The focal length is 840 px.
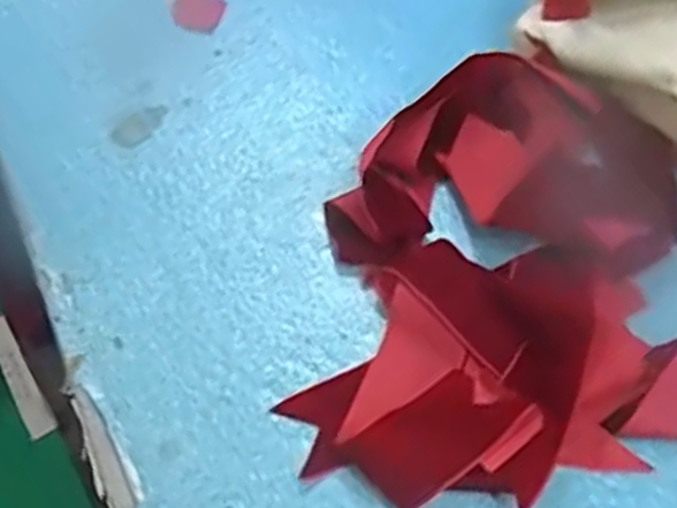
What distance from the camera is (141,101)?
1.639ft

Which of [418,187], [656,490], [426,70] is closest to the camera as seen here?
[656,490]

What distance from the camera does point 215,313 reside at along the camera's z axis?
41.6cm

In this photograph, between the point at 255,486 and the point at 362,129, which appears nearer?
the point at 255,486

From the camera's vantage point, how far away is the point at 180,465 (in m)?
0.375

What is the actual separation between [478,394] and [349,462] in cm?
6.3

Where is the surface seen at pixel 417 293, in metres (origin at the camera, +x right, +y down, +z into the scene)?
(0.037, 0.018, 0.400)

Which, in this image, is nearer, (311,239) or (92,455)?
(92,455)

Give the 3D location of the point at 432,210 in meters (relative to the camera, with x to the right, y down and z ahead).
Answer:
(0.050, -0.024, 0.449)

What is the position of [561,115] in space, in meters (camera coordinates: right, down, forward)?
(0.125, -0.078, 0.466)

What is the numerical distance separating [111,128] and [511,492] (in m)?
0.296

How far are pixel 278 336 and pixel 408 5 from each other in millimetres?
254

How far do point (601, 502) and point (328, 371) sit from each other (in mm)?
130

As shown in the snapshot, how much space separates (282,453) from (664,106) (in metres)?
0.266

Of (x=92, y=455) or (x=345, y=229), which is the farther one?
(x=345, y=229)

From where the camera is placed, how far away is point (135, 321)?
1.360ft

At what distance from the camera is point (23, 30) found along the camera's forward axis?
0.540m

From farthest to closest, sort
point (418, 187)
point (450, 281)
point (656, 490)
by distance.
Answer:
point (418, 187), point (450, 281), point (656, 490)

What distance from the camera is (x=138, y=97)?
50.2 centimetres

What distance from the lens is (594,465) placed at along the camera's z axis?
1.211 ft

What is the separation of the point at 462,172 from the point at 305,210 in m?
0.088

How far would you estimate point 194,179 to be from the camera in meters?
0.466

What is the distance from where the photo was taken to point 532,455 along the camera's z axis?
35.7 cm
